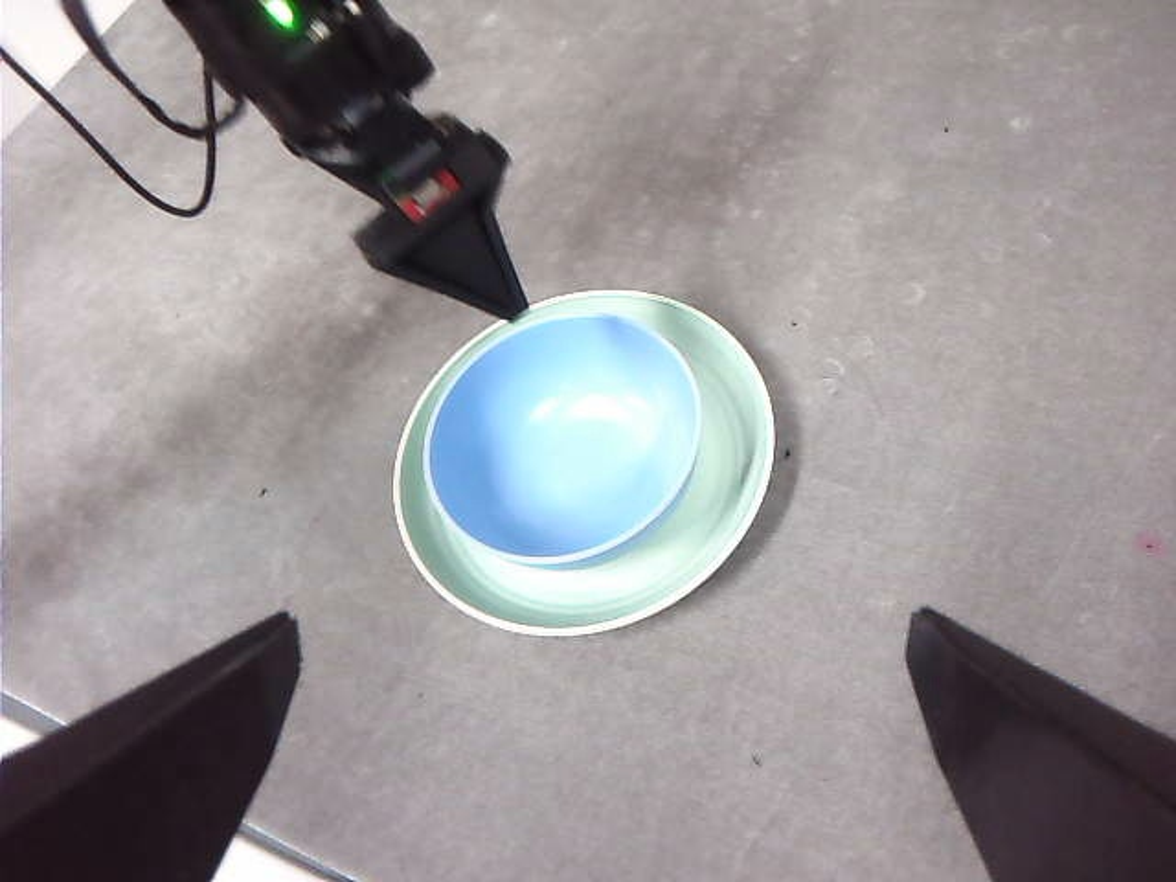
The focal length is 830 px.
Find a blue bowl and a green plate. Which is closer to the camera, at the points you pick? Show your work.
Blue bowl: pixel (561, 441), depth ≈ 45.2 cm
Green plate: pixel (607, 592), depth ≈ 40.8 cm
Compare the depths: 40.8 < 45.2
Answer: green plate
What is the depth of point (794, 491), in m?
0.412
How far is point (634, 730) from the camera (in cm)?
37.2
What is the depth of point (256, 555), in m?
0.465
